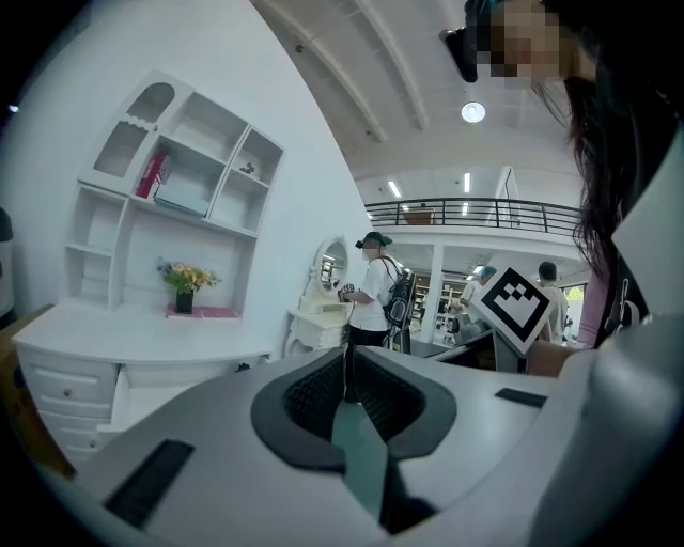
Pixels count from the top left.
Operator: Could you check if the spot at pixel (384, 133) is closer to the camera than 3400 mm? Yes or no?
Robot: No.
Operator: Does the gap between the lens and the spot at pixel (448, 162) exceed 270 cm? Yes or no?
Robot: Yes.
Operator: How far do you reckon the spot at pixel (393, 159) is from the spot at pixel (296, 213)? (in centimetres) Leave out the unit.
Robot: 489.2
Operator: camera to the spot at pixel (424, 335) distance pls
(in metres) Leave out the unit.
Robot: 3.787
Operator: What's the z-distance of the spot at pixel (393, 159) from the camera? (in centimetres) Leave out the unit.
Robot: 454.8
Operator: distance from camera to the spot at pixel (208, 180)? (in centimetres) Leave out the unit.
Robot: 75.7
